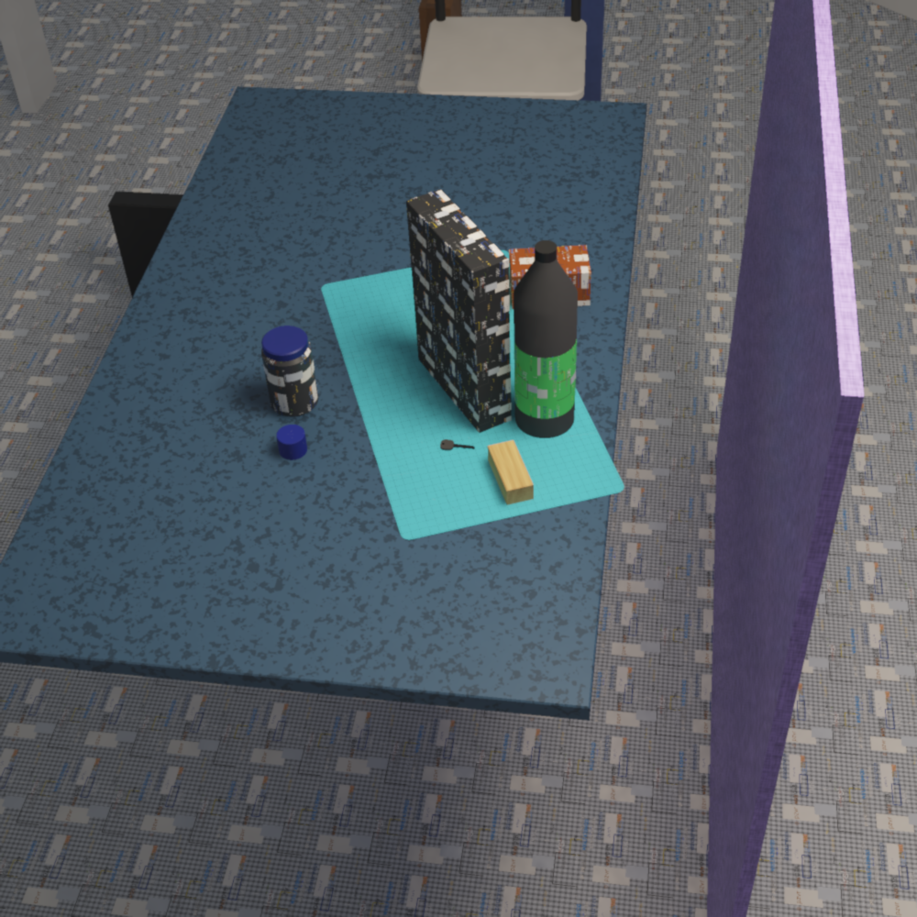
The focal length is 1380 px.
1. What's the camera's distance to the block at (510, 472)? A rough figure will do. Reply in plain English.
Somewhere near 1.9 meters.
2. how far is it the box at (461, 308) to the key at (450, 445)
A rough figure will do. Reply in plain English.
Straight line: 0.2 meters.
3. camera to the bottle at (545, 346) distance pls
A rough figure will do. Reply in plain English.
That's 1.9 meters.
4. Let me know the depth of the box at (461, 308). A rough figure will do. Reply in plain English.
Close to 1.9 meters.
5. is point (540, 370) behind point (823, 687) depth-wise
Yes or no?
no
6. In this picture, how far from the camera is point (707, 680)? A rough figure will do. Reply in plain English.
Its depth is about 2.8 meters.
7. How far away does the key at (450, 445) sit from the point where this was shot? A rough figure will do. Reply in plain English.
Looks like 2.0 meters.
